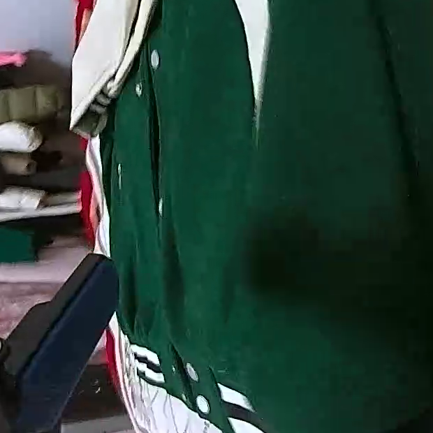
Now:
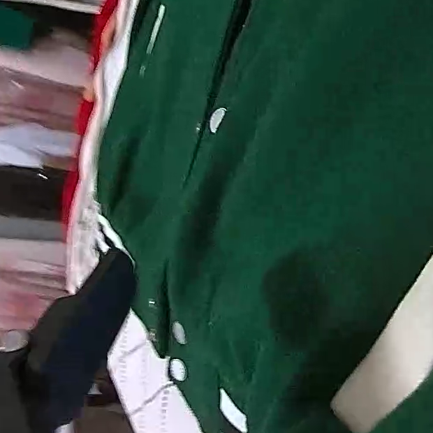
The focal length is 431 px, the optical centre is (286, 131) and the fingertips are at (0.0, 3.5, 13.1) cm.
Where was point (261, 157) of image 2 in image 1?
[181, 201]
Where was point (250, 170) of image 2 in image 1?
[179, 212]
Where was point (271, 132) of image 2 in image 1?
[181, 184]
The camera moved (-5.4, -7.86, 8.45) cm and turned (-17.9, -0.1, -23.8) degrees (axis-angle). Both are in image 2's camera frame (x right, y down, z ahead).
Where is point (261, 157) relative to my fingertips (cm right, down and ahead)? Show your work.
Match in image 1: (181, 201)
Lens distortion: small
With the camera's turn undone = (181, 201) rotated by (17.9, 0.1, 23.8) degrees = (189, 20)
Parallax in y = 20 - 157 = -137 px
Pixels from centre = 20 - 131 = -111 px
Depth = (focal length * move down - pixels from centre * move ahead) / parallax = (431 * (-7.86) - (-111) * 8.45) / (-137) = (-3387.66 - (-937.95)) / (-137) = -2449.71 / (-137) = 17.9 cm
Right of the camera = (x - centre x) * depth / focal length = (261 - 286) * 17.9 / 431 = -1.0 cm
Down from the camera = (y - centre y) * depth / focal length = (157 - 131) * 17.9 / 431 = 1.1 cm
Offset = (right, down, depth) - fingertips = (-1.0, 1.1, 17.9) - (0.0, 3.5, 13.1) = (-1.0, -2.4, 4.8) cm
Between the fingers? no
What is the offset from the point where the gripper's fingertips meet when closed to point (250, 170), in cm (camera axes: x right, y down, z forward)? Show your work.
Match in image 1: (179, 212)
Lens distortion: small
With the camera's turn undone = (179, 212) rotated by (17.9, 0.1, 23.8) degrees = (183, 30)
Parallax in y = 30 - 170 = -140 px
Pixels from centre = 30 - 131 = -101 px
Depth = (focal length * move down - pixels from centre * move ahead) / parallax = (431 * (-7.86) - (-101) * 8.45) / (-140) = (-3387.66 - (-853.45)) / (-140) = -2534.21 / (-140) = 18.1 cm
Right of the camera = (x - centre x) * depth / focal length = (250 - 286) * 18.1 / 431 = -1.5 cm
Down from the camera = (y - centre y) * depth / focal length = (170 - 131) * 18.1 / 431 = 1.6 cm
Offset = (right, down, depth) - fingertips = (-1.5, 1.6, 18.1) - (0.0, 3.5, 13.1) = (-1.5, -1.9, 5.0) cm
Between the fingers? no
